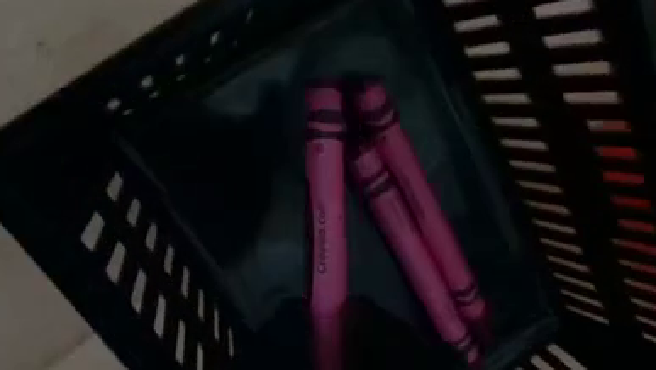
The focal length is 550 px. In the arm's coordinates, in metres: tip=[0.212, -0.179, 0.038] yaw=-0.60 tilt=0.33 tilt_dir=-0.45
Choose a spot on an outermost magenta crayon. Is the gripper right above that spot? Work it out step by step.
Outermost magenta crayon: at (329, 235)
Going straight down, the gripper lands at: (268, 246)
Gap right in the image: about 0.000 m
Gap up in the image: about 0.017 m
Image right, in the arm's axes = (cos(yaw), sin(yaw)) = (cos(-0.60), sin(-0.60)) = (0.825, -0.565)
Image up, in the arm's axes = (-sin(yaw), cos(yaw)) = (0.565, 0.825)
Move = gap right * image right + gap up * image up = 0.000 * (0.825, -0.565) + 0.017 * (0.565, 0.825) = (0.010, 0.014) m
New position = tip + move = (0.212, -0.179) + (0.010, 0.014) = (0.222, -0.165) m
Distance to move = sqrt(0.010^2 + 0.014^2) = 0.017 m
Lined up (within 0.02 m)? 0.017 < 0.02, so yes
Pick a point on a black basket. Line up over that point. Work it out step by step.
Black basket: at (490, 7)
Going straight down, the gripper lands at: (268, 246)
Gap right in the image: about 0.046 m
Gap up in the image: about 0.060 m
Image right, in the arm's axes = (cos(yaw), sin(yaw)) = (cos(-0.60), sin(-0.60)) = (0.825, -0.565)
Image up, in the arm's axes = (-sin(yaw), cos(yaw)) = (0.565, 0.825)
Move = gap right * image right + gap up * image up = 0.046 * (0.825, -0.565) + 0.060 * (0.565, 0.825) = (0.072, 0.024) m
New position = tip + move = (0.212, -0.179) + (0.072, 0.024) = (0.284, -0.155) m
Distance to move = sqrt(0.072^2 + 0.024^2) = 0.076 m
Lined up already (within 0.02 m)? 0.076 >= 0.02, so no
